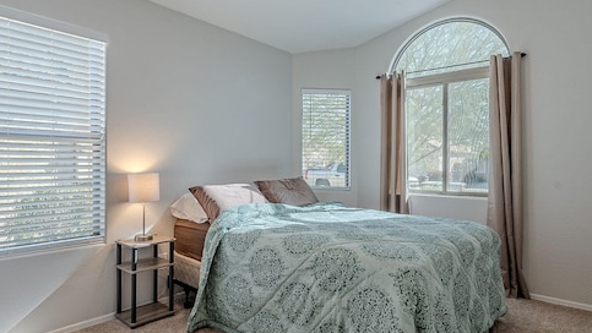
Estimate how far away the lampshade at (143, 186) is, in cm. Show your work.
Endpoints: (127, 188), (159, 188)
True size ≈ 23.9 cm
Size in the image = 159 - 127 = 32 px
Focal length ≈ 370 px
Depth = focal length × true size / size in the image = 370 × 23.9 / 32 = 276.3 cm
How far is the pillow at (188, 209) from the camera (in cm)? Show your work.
Endpoints: (183, 194), (203, 223)
True size ≈ 30.9 cm
Size in the image = √((203 - 183)² + (223 - 194)²) = 35 px
Depth = focal length × true size / size in the image = 370 × 30.9 / 35 = 326.7 cm
